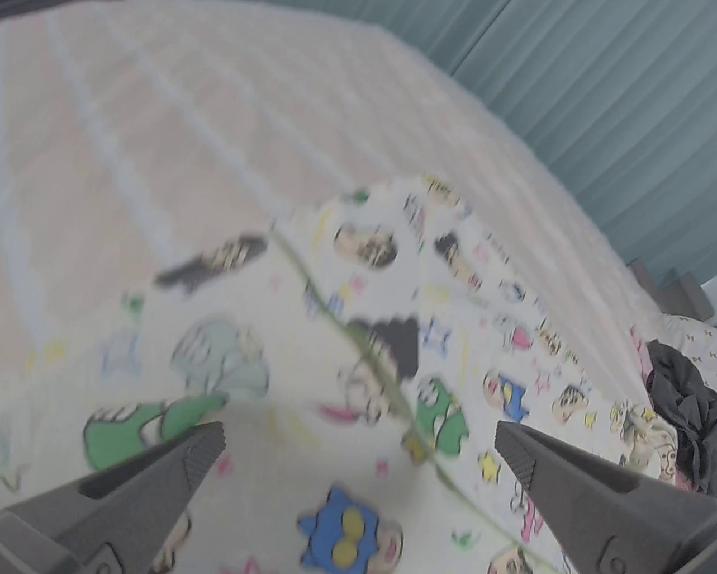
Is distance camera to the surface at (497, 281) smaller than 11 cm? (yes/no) no
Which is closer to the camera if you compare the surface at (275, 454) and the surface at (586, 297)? surface at (275, 454)
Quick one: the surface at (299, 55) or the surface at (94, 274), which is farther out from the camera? surface at (299, 55)
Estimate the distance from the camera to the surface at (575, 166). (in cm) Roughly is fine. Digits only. 102
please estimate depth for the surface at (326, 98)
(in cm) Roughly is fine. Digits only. 31
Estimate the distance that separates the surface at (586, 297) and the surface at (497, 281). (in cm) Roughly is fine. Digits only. 28
